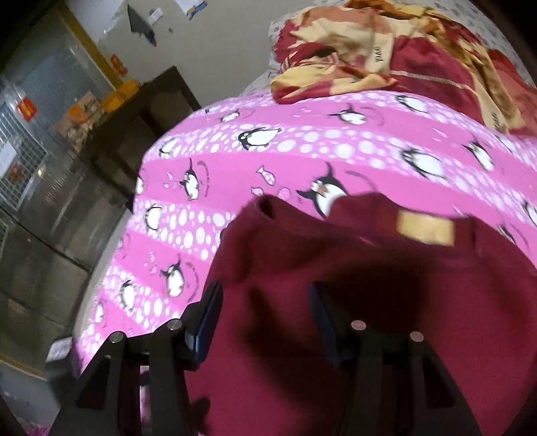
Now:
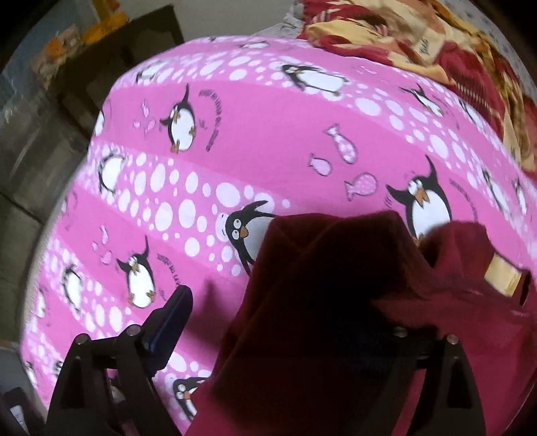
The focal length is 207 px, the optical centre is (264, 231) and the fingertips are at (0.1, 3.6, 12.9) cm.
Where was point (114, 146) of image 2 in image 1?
[153, 200]
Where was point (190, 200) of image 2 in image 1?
[201, 227]
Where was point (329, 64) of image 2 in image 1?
[275, 118]
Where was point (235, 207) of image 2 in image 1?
[223, 226]
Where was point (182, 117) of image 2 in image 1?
[191, 179]
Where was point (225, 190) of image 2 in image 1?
[217, 217]
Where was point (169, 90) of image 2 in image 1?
[181, 162]
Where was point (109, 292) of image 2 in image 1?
[155, 291]
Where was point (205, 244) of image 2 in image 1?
[211, 251]
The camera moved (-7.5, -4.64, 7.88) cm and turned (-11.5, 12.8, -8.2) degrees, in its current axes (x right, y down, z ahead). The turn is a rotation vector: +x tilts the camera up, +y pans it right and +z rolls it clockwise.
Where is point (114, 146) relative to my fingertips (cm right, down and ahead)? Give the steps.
Same point in image 1: (153, 200)
Lens distortion: too large to triangulate
Estimated depth ≈ 17.8 cm
Right of the camera ≈ -17.5 cm
Down from the camera ≈ -9.9 cm
From the fingertips = (right, down, depth) - fingertips = (-17.5, -9.9, 17.8) - (0.1, 3.6, 12.9) = (-17.6, -13.5, 4.9) cm
Is that point where the fingertips would close? no
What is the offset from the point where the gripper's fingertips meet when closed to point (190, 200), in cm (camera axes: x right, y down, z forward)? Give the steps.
Same point in image 1: (201, 227)
Lens distortion: small
Corrected for the turn = (201, 227) rotated by (11.5, -12.8, 8.2) degrees = (148, 168)
Parallax in x = 148 - 190 = -42 px
Pixels from centre = 148 - 264 = -116 px
Depth = (focal length * move right - pixels from centre * move ahead) / parallax = (207 * (-7.5) - (-116) * 7.88) / (-42) = (-1552.5 - (-914.08)) / (-42) = -638.42 / (-42) = 15.2 cm
Right of the camera ≈ -5.8 cm
Down from the camera ≈ -2.4 cm
From the fingertips = (right, down, depth) - fingertips = (-5.8, -2.4, 15.2) - (0.1, 3.6, 12.9) = (-5.9, -6.0, 2.3) cm
Is that point where the fingertips would close? no
